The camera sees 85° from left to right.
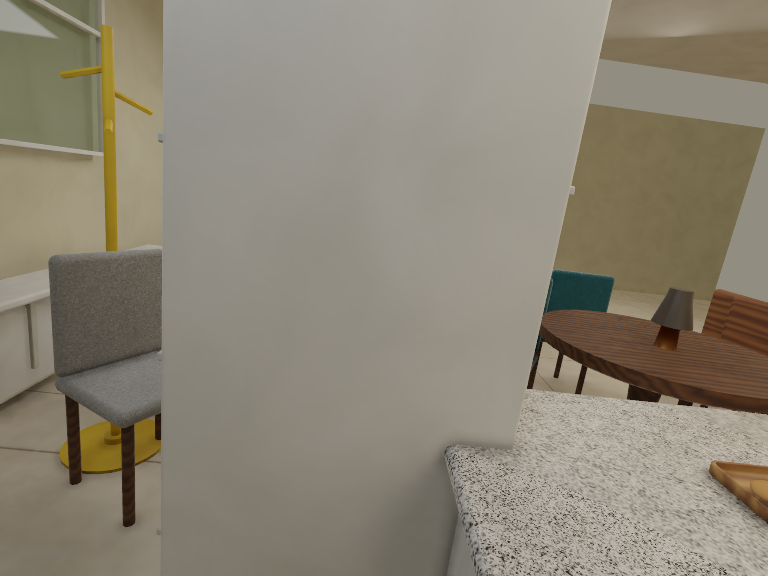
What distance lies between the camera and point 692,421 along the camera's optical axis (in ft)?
4.004

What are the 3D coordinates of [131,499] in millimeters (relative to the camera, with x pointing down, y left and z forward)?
(799, 954, 1580)

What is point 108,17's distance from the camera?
310.9 cm

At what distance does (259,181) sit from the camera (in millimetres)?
812

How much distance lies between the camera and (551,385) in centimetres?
341.0

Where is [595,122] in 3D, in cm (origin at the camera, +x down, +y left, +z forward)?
(-309.2, -395.1, 781.4)

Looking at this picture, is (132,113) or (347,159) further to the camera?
(132,113)

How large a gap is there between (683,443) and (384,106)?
1120mm

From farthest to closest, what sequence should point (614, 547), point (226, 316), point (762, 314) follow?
point (762, 314), point (226, 316), point (614, 547)

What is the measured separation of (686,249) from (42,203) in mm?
10058

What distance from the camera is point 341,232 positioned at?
838mm

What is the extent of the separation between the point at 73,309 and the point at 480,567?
1715 millimetres

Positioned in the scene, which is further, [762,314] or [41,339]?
[762,314]

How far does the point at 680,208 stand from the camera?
821.4 centimetres

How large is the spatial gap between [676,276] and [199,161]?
392.93 inches

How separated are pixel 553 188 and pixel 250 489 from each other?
0.936 meters

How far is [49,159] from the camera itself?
8.885 ft

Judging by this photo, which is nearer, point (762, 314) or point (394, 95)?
point (394, 95)

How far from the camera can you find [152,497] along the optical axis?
1.755 metres

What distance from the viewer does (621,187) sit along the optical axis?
318.77 inches

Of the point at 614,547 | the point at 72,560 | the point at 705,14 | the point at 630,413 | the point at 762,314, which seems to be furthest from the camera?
the point at 705,14

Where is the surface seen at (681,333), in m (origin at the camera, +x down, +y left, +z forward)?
(0.263, -1.721, 2.420)

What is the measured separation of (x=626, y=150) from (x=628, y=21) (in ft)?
13.858
